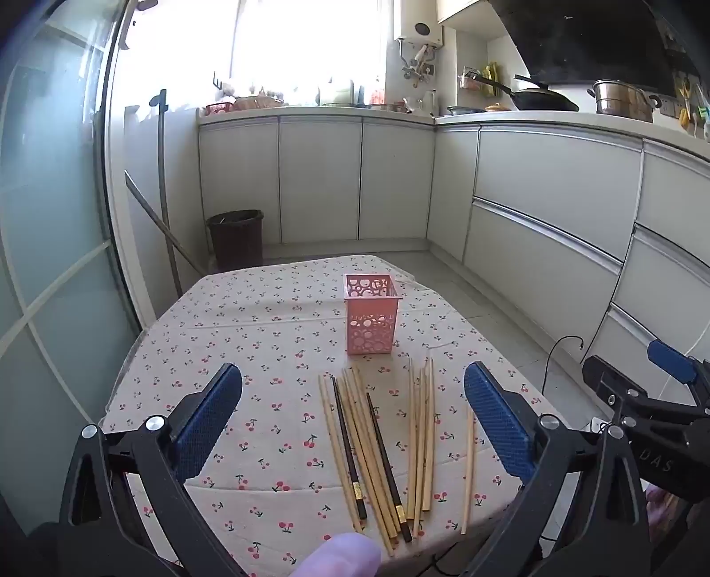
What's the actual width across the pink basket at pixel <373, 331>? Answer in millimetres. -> approximately 68 millimetres
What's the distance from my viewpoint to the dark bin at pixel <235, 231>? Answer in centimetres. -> approximately 100.2 centimetres
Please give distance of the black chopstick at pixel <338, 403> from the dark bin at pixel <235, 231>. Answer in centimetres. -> approximately 90.2 centimetres
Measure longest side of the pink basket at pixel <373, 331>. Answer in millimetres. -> approximately 120 millimetres
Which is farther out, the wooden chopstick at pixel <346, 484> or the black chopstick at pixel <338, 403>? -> the black chopstick
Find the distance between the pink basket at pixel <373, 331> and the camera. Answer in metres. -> approximately 0.386 metres
